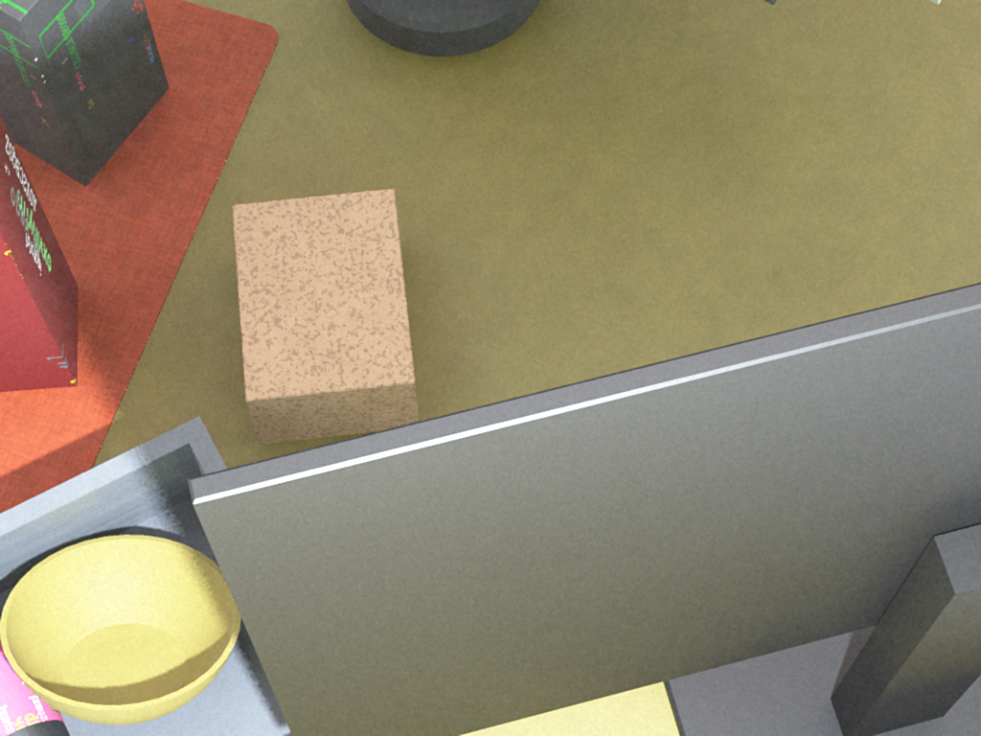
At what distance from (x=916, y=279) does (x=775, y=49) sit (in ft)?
0.578

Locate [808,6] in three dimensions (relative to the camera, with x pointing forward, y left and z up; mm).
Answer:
(1227, -200, 228)

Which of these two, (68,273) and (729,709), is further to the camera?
(68,273)

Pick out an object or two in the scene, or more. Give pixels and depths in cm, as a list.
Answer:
- bowl (120, 628): 105.3 cm

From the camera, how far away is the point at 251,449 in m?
1.109

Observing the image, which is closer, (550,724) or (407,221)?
(550,724)

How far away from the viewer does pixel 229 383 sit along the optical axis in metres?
1.125

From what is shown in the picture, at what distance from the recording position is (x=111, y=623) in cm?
105.4

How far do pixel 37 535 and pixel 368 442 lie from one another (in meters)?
0.520

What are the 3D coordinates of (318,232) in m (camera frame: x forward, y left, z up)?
(1.090, 0.096, 0.076)

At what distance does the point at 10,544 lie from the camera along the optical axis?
102.4cm

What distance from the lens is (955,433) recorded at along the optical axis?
2.229ft

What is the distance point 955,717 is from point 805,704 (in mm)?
80

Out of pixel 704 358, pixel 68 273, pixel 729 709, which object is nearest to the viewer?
pixel 704 358

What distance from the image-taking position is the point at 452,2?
3.896 ft

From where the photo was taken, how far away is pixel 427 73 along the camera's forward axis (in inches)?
47.57

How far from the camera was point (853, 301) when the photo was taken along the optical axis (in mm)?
1145

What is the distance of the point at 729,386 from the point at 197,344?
1.991ft
